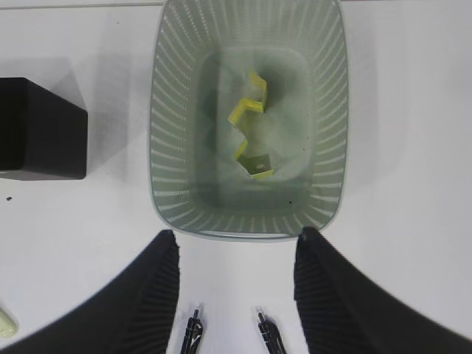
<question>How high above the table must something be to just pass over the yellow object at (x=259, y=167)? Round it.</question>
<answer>Its top is 3 cm up.</answer>
